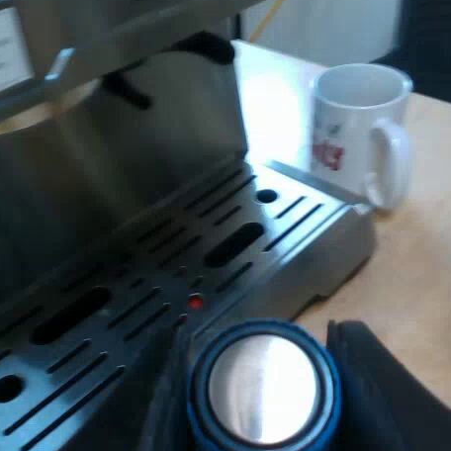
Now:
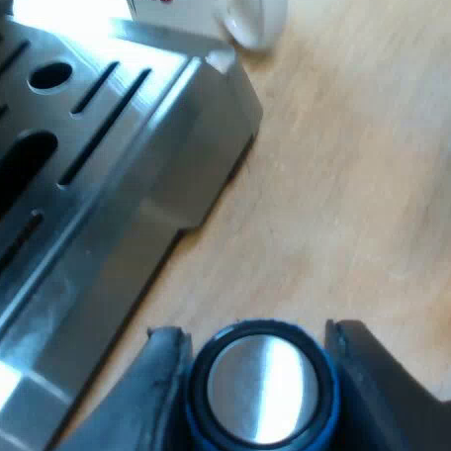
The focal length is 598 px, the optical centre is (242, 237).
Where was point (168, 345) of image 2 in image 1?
on the gripper
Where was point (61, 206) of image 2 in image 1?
[262, 261]
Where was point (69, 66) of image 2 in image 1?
[277, 193]
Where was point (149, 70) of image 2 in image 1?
[320, 205]
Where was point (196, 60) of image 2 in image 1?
[347, 206]
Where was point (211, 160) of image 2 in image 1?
[342, 262]
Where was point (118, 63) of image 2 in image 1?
[305, 197]
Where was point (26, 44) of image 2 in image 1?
[255, 176]
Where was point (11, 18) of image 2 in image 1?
[246, 161]
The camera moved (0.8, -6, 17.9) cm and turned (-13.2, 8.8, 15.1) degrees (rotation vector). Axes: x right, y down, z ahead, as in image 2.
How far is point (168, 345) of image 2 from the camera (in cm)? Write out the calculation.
Same point in image 1: it moves with the camera, so can't triangulate
Depth by eye: about 10.6 cm
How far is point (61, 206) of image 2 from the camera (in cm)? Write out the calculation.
Same point in image 1: (262, 261)
Lens distortion: small
Corrected for the turn = (262, 261) rotated by (13.2, -8.8, -15.1) degrees = (157, 129)
Disparity in x = 157 - 61 = 96 px
Pixels from centre = 157 - 242 = -85 px
Depth = (focal length * move right - pixels from centre * move ahead) / disparity = (598 * 0.8 - (-85) * 17.9) / 96 = (478.4 - (-1521.5)) / 96 = 1999.9 / 96 = 20.8 cm
